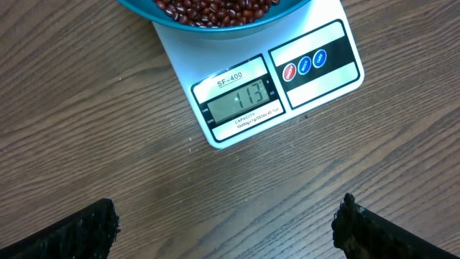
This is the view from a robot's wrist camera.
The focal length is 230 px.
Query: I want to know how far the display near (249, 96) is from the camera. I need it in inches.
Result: Maybe 8.1 inches.
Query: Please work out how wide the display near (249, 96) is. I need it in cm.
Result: Maybe 1.9 centimeters.
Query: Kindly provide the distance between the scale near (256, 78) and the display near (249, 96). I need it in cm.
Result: They're about 1.6 centimeters apart.
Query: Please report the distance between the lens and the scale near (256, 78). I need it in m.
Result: Depth: 0.203 meters.
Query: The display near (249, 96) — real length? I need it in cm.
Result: Estimated 5.2 centimeters.
